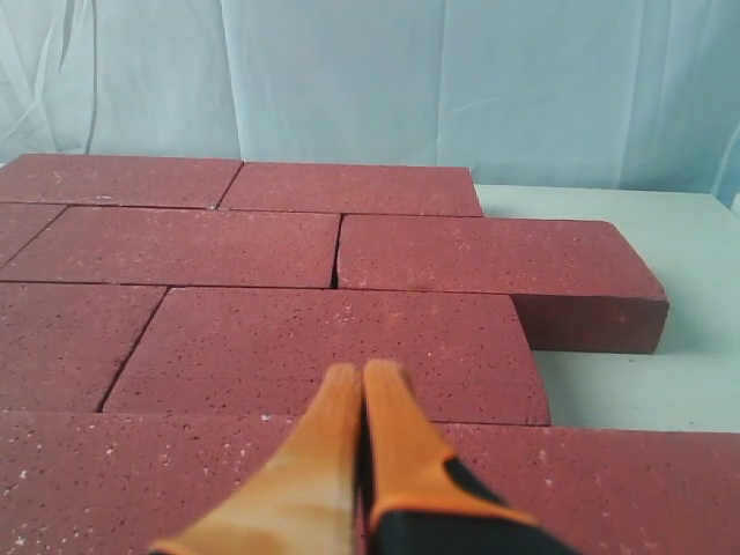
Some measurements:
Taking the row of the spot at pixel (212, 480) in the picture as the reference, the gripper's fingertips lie above it.
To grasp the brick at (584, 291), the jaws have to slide right.
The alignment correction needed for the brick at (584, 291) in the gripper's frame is 15.5 cm right and 9.5 cm down.
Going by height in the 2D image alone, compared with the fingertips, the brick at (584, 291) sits higher.
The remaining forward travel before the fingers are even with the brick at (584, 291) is 26.5 cm.
